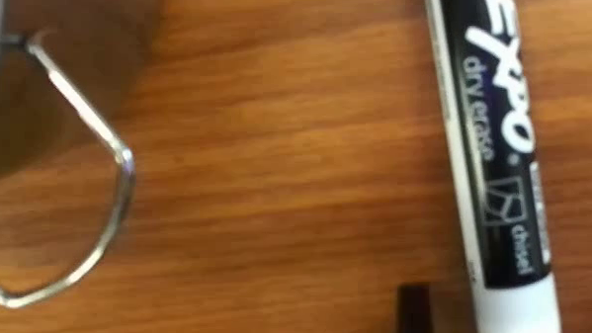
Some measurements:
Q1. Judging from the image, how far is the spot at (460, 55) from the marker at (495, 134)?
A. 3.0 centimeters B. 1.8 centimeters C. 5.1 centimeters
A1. B

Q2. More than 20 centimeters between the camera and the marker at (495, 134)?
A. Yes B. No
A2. B

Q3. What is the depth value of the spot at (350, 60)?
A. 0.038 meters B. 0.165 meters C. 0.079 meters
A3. B

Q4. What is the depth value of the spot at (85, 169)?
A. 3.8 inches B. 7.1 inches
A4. B

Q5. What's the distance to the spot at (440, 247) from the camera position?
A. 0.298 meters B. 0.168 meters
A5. B

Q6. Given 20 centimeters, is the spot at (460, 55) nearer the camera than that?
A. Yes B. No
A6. A

